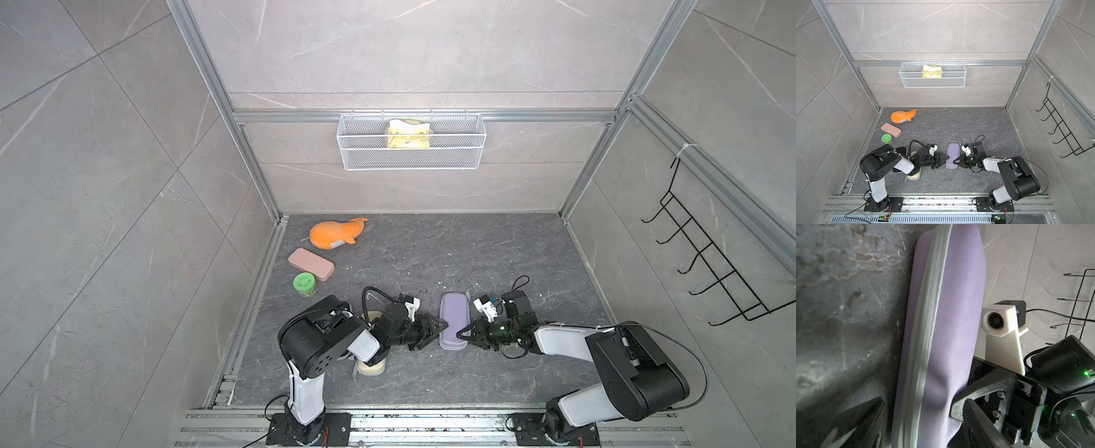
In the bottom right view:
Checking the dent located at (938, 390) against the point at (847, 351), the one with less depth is the point at (847, 351).
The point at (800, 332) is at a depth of 3.9 cm.
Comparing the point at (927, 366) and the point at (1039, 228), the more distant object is the point at (1039, 228).
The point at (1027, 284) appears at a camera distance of 58.3 cm.
